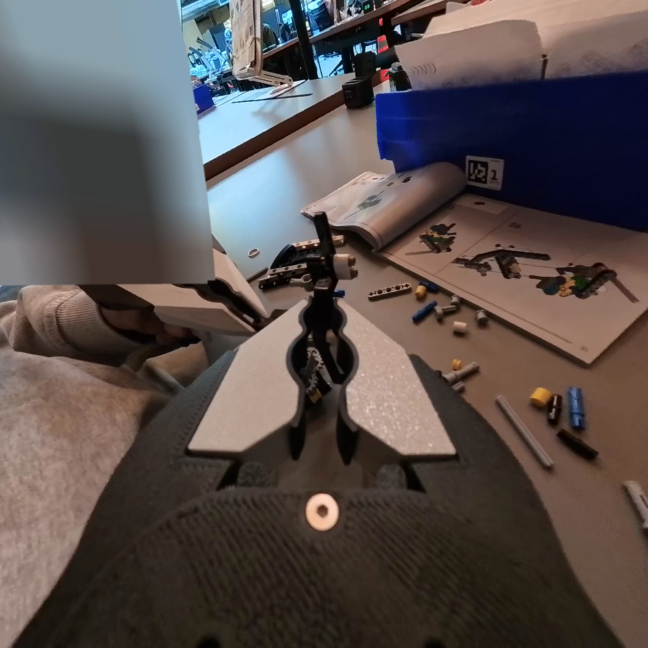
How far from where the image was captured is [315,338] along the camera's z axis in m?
0.148

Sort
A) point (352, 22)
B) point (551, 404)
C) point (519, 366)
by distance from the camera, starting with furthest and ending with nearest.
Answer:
point (352, 22) → point (519, 366) → point (551, 404)

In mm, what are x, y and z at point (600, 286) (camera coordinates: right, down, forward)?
(187, -26, 184)

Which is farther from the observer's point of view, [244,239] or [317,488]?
[244,239]

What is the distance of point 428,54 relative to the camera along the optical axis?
0.236 meters

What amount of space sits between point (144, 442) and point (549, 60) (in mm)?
302

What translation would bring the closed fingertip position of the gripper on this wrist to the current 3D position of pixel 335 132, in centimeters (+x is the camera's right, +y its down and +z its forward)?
(2.6, -41.0, 45.0)

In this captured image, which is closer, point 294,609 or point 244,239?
point 294,609

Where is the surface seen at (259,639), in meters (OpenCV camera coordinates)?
(-0.009, 0.043, 0.037)

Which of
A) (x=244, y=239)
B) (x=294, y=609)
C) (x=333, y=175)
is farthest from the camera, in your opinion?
(x=333, y=175)

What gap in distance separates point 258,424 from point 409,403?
4.1cm

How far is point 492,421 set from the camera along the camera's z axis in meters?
0.157

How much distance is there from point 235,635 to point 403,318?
207 mm

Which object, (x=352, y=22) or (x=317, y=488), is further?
(x=352, y=22)

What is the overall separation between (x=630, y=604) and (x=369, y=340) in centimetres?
14.1

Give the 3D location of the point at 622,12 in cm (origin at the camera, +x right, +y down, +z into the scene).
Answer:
(15.9, -16.6, 14.5)

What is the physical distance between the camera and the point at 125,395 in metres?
0.192

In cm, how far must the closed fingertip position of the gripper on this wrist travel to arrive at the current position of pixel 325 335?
2.1

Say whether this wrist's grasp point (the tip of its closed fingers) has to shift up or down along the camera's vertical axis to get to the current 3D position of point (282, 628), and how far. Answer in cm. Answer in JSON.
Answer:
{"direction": "down", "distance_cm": 5.7}

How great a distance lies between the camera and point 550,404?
15.0 cm

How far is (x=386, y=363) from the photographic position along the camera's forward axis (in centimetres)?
9.0

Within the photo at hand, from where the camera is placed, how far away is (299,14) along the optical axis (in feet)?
3.986

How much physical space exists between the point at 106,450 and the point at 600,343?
0.299 m

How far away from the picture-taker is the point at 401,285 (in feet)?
0.799

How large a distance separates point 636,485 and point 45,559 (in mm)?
265

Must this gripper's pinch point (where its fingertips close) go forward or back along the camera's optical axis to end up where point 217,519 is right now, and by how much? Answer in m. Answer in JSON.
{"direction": "back", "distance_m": 0.104}

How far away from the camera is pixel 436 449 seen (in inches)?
2.54
